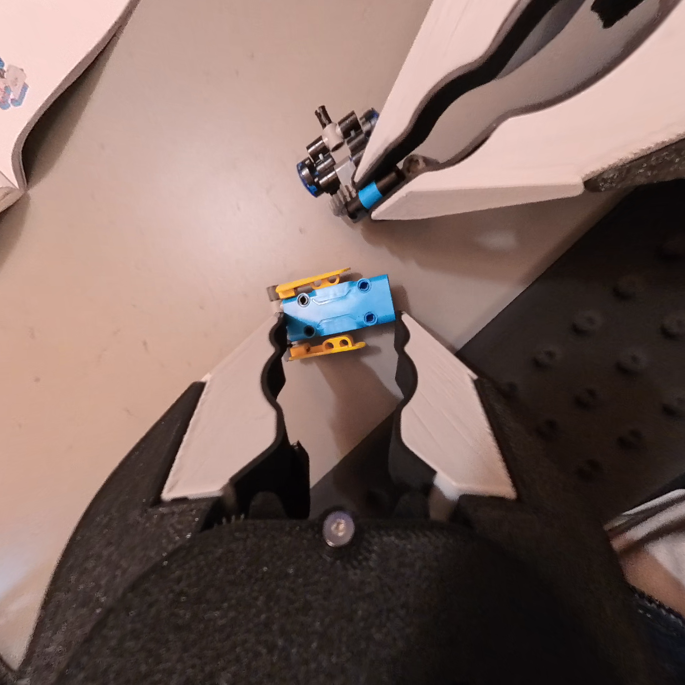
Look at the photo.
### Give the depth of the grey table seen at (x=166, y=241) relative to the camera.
about 0.172m

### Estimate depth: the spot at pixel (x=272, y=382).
about 0.099m

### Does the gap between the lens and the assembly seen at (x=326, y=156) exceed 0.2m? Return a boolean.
false

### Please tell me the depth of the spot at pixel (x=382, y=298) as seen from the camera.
about 0.138m

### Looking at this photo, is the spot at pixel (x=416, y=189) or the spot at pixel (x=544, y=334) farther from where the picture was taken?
the spot at pixel (x=544, y=334)

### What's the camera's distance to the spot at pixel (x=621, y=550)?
about 0.178m

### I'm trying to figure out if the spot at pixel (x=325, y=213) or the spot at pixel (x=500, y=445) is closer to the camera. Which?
the spot at pixel (x=500, y=445)

